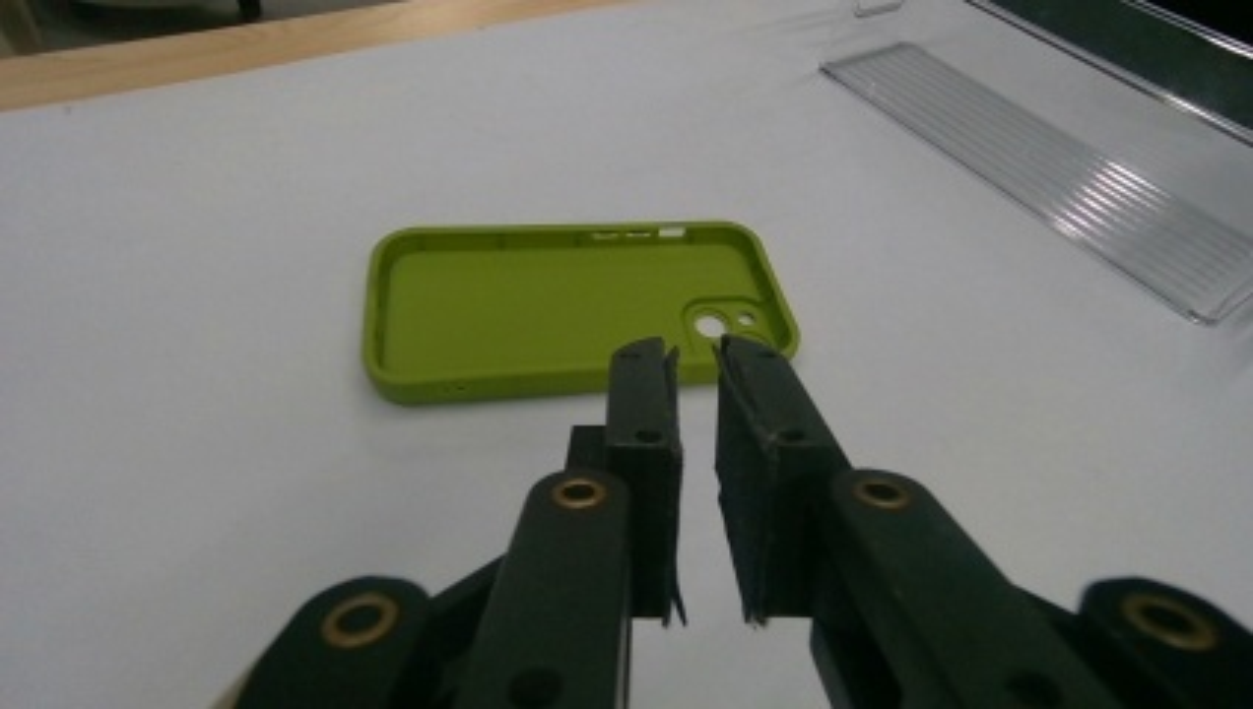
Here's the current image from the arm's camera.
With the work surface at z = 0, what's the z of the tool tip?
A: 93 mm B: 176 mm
A
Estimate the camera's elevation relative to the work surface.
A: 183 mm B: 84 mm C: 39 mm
A
